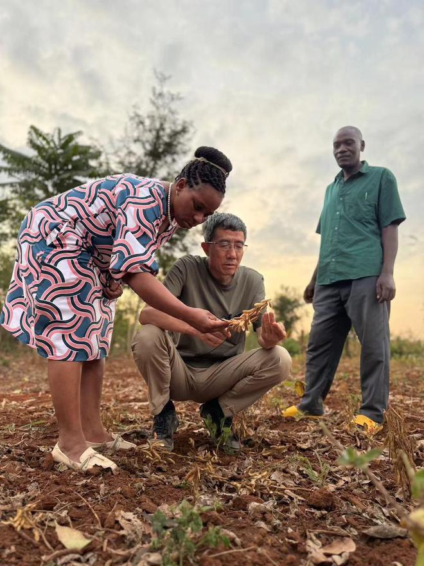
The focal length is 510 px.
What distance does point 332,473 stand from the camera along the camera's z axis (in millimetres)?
2820

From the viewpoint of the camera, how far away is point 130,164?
1378cm

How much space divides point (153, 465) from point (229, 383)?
2.26 feet

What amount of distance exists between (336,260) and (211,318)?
197 centimetres

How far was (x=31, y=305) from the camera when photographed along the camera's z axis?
267cm

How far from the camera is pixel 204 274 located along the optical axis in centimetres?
329

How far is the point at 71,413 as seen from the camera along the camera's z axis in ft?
8.52

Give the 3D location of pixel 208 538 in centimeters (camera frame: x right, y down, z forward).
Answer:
(-1, 87, 174)

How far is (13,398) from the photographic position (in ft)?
18.9

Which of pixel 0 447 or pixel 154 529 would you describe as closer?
pixel 154 529

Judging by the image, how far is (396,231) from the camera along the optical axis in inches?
158

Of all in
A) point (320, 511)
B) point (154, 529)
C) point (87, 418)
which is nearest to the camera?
point (154, 529)

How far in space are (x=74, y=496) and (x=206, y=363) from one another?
1217mm

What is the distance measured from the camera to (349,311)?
13.2 ft

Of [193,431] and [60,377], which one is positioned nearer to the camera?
[60,377]

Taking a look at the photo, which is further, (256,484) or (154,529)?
(256,484)

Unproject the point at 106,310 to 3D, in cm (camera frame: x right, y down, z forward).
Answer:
(-59, 15, 288)

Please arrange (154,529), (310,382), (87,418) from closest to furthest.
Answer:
(154,529), (87,418), (310,382)

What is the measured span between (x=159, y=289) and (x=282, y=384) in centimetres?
390

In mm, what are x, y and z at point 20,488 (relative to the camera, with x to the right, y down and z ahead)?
(-911, 978, 2434)

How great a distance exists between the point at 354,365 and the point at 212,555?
7.90 metres

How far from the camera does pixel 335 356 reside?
4.25 meters

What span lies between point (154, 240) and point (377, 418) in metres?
2.38
